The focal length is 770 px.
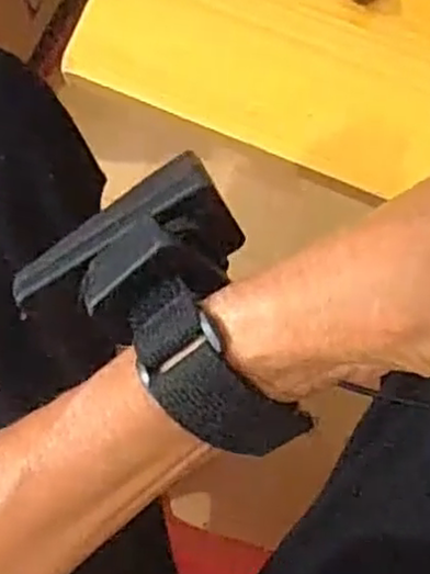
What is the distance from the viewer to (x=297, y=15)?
0.347 meters

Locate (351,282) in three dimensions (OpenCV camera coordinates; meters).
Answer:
(0.036, -0.001, 0.200)

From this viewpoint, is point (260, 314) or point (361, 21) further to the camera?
point (361, 21)

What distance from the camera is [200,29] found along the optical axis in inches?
13.59

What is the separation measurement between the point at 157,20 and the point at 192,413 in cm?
19.8

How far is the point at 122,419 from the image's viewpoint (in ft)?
0.717

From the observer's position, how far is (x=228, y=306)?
8.31 inches

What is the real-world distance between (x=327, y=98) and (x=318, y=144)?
0.020m

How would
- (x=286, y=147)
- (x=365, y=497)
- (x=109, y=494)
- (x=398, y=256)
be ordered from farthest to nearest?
(x=365, y=497) → (x=286, y=147) → (x=109, y=494) → (x=398, y=256)

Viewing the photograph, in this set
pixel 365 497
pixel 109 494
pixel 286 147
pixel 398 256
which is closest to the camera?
pixel 398 256

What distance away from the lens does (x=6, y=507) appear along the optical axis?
225 mm

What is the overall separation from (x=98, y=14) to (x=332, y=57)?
10.2 cm

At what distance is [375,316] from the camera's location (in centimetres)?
19.9

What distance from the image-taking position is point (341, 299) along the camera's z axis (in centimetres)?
20.0

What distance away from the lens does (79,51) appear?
1.147ft

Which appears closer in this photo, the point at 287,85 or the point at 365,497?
the point at 287,85

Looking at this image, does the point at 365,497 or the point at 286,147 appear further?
the point at 365,497

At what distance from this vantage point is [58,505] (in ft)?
0.744

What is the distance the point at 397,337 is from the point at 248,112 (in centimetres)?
16.5

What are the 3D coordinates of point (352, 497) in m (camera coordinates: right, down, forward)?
(0.083, 0.126, 0.446)

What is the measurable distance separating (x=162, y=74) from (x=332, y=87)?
0.072 m

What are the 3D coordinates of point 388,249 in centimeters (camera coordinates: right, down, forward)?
(4.5, -0.9, 20.0)
